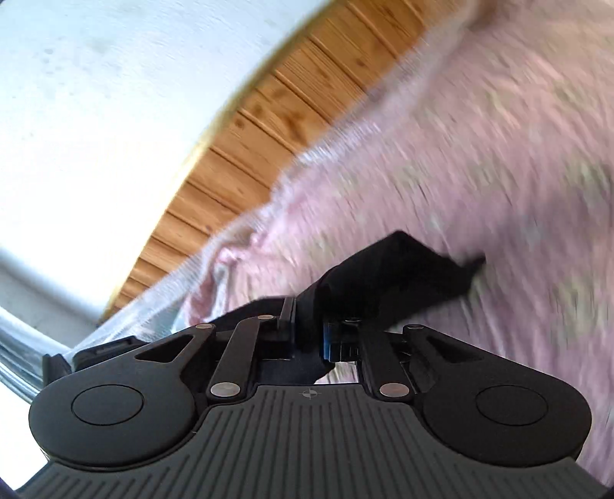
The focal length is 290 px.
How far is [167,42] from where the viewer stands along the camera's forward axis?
33.2 centimetres

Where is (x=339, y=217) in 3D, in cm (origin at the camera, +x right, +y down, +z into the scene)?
(4.1, -4.7, 43.4)

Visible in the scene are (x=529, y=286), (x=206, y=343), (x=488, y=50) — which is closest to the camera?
(x=206, y=343)

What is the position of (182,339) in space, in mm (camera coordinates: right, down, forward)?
(-41, 29, 81)

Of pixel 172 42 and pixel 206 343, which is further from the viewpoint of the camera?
pixel 172 42

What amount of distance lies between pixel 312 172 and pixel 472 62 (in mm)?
348

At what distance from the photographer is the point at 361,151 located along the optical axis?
0.46 metres

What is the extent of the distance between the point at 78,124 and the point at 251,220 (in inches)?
15.94

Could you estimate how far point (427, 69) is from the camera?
1.239 feet

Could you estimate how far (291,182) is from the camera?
1.676ft

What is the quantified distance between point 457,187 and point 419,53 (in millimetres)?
261

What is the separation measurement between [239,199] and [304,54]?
0.985 feet

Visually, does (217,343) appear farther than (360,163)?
No

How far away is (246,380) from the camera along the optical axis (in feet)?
0.20

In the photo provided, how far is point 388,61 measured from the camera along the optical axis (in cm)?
40.6

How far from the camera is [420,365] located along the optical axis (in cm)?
7.2

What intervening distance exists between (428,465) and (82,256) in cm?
81.9

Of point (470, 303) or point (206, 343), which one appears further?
point (470, 303)

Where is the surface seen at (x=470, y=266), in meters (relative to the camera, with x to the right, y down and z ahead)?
(0.148, 0.018, 0.241)

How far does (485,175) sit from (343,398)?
305mm

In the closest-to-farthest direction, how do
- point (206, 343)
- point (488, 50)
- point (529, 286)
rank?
point (206, 343), point (529, 286), point (488, 50)

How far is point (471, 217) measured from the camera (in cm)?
26.7

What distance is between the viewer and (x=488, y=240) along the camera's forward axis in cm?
24.2
